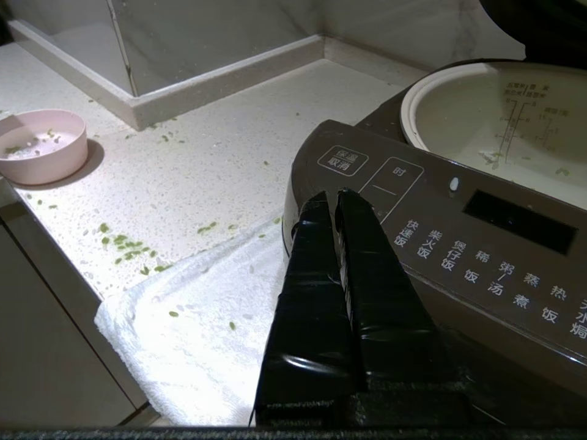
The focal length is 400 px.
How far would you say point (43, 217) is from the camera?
456 mm

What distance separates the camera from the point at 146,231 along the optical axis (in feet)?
1.44

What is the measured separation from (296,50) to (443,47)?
0.27 meters

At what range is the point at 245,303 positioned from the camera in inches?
14.20

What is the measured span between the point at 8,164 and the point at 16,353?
0.39 metres

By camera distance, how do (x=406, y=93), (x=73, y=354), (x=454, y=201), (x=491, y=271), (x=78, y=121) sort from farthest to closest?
(x=73, y=354) → (x=78, y=121) → (x=406, y=93) → (x=454, y=201) → (x=491, y=271)

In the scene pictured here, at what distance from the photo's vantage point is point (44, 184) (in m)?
0.50

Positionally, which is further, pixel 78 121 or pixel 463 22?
pixel 463 22

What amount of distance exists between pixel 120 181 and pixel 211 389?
0.31 m

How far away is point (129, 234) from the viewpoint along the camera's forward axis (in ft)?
1.42

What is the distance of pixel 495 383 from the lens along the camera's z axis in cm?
14.3

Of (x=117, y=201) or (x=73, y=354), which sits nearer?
(x=117, y=201)

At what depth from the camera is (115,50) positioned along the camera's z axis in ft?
1.78

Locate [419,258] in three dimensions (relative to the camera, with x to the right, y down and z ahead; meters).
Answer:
(0.050, 0.016, 0.155)

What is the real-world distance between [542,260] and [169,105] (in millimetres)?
569

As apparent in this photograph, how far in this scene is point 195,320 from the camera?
1.142 feet

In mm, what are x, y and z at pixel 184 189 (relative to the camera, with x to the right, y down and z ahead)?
(-135, -38, 492)

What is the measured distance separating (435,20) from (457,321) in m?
0.63

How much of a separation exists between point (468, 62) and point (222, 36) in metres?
0.41

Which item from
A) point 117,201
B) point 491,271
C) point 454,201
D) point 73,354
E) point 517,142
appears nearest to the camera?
point 491,271

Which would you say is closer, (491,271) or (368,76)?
(491,271)

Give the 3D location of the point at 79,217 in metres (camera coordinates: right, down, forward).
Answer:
(-0.244, -0.003, 0.455)

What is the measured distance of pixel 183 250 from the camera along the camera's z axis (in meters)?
0.42
